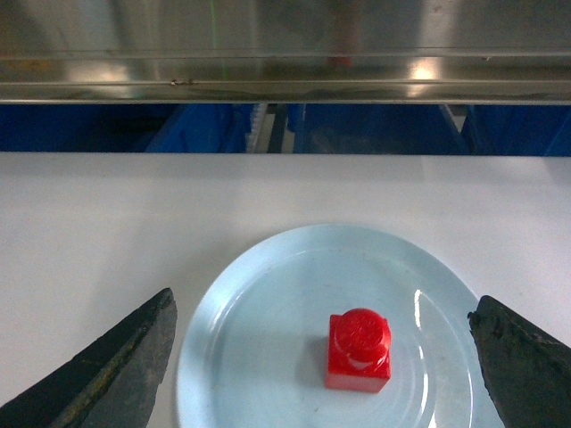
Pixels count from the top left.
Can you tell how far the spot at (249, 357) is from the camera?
Approximately 8.7 in
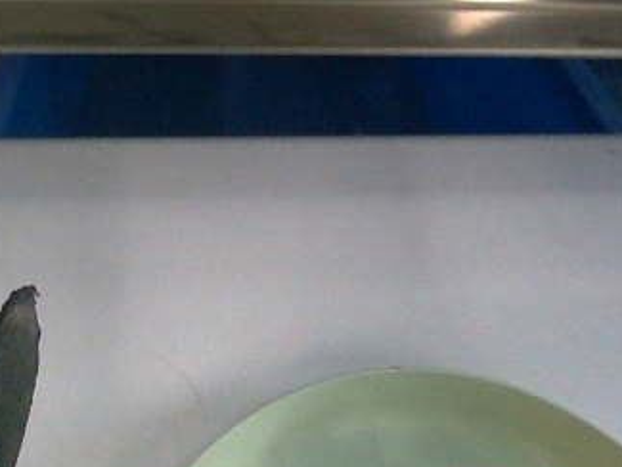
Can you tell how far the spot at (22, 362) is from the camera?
Approximately 3.6 in
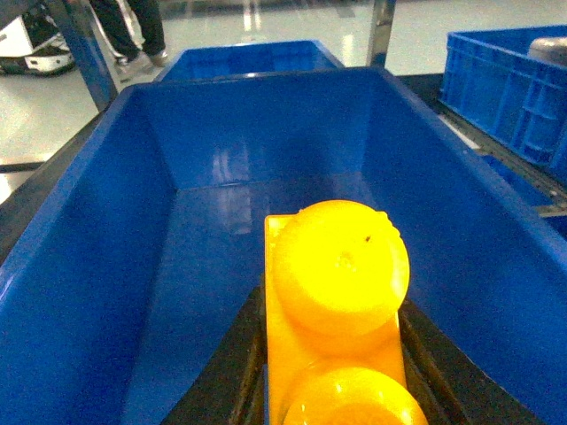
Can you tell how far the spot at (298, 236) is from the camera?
Approximately 2.9 in
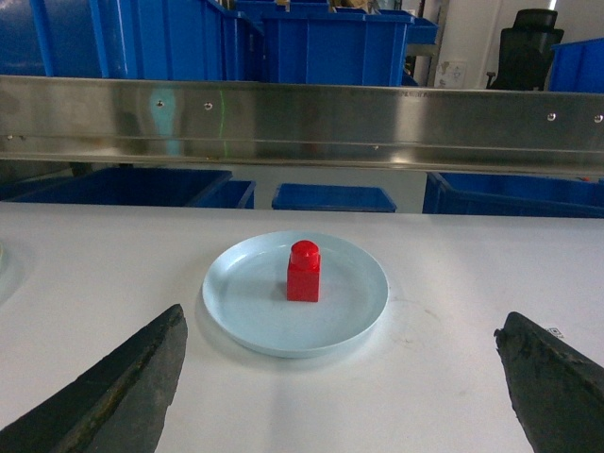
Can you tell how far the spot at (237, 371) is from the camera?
Approximately 12.3 in
